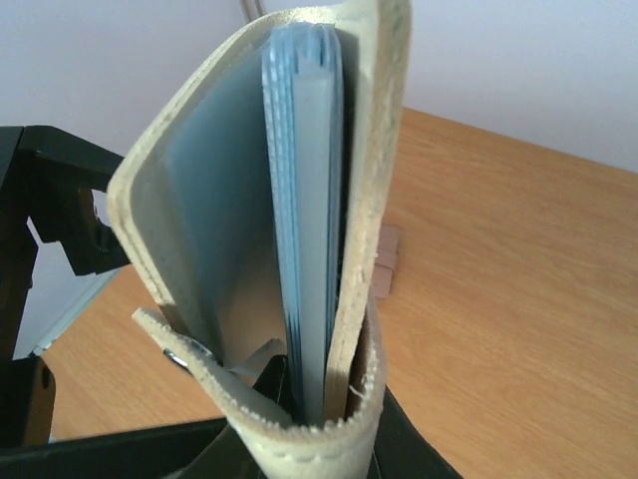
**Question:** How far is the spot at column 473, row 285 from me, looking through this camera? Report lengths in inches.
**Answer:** Around 19 in.

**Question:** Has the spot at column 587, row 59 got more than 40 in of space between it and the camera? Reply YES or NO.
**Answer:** NO

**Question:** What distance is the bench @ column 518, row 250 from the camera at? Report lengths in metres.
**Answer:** Roughly 0.50 m.

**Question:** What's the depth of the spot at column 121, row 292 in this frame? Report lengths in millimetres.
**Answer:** 584 mm, roughly.

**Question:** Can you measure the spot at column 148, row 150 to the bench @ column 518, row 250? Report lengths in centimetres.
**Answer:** Estimated: 52 cm.

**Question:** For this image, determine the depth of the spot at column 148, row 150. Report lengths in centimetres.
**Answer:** Close to 6 cm.

